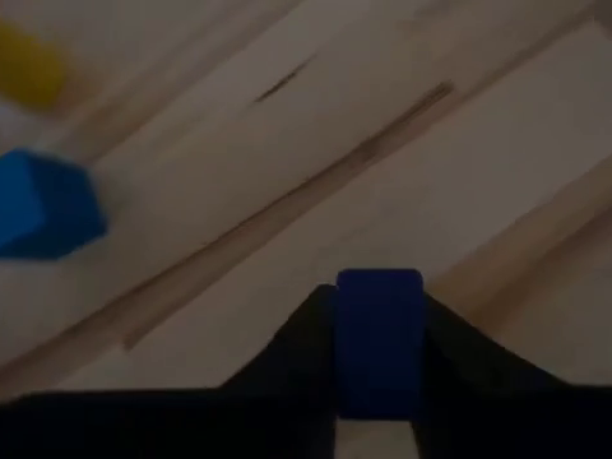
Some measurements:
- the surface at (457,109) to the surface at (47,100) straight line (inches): 6.5
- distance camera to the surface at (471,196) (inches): 5.5
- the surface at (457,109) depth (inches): 5.6
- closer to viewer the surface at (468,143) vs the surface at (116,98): surface at (468,143)
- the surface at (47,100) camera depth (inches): 7.1
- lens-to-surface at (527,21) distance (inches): 5.5
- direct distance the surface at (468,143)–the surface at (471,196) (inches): 0.7
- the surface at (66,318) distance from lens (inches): 6.6
